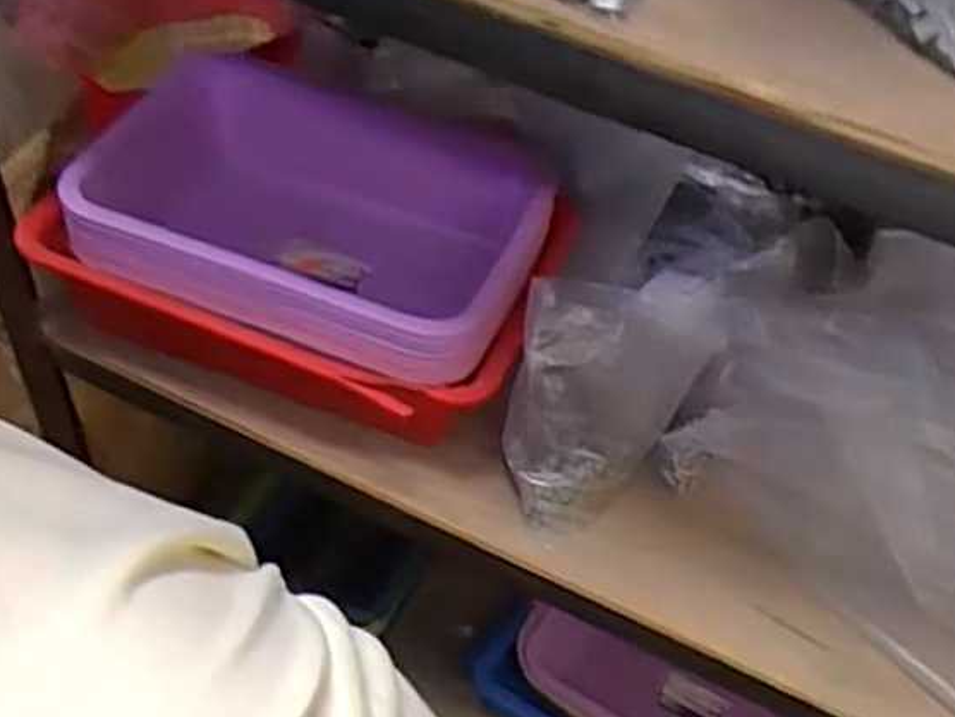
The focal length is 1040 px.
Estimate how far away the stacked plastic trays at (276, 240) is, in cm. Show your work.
Endpoints: (98, 137), (519, 294)
Real size ~ 33.1 cm
Size in the image = sqrt((519 - 98)**2 + (294 - 137)**2) = 449 px
Depth = focal length * real size / size in the image = 1040 * 33.1 / 449 = 76.7 cm
